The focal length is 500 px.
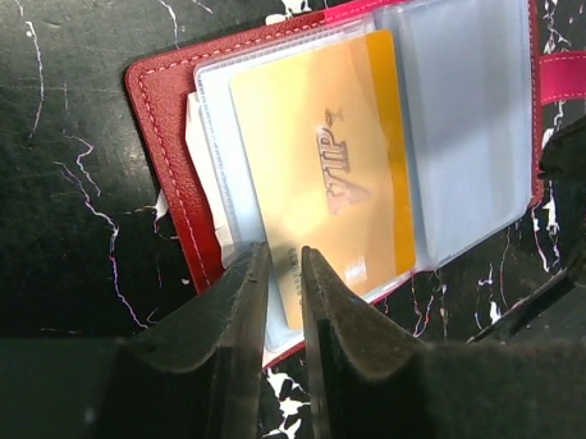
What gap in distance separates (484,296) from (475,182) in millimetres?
69

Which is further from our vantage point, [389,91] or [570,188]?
[570,188]

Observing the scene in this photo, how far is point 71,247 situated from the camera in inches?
4.96

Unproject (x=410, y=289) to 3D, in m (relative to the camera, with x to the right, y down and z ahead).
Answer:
(0.047, 0.028, 0.203)

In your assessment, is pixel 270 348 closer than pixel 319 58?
No

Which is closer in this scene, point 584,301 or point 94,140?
point 94,140

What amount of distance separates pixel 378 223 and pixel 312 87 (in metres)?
0.052

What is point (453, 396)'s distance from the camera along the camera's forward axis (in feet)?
0.122

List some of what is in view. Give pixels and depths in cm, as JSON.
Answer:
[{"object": "dark red bifold card holder", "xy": [471, 104], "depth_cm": 17.6}]

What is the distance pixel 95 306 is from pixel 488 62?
15.1 centimetres

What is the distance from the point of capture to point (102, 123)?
0.122 metres

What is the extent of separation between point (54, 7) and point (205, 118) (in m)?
0.042

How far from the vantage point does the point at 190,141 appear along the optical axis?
0.129 meters

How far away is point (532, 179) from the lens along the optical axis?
214 mm

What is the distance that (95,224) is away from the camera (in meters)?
0.128

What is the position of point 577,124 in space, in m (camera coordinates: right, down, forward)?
(0.072, -0.024, 0.126)

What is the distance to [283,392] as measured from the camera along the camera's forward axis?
18.0 centimetres

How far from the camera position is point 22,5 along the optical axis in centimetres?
10.6
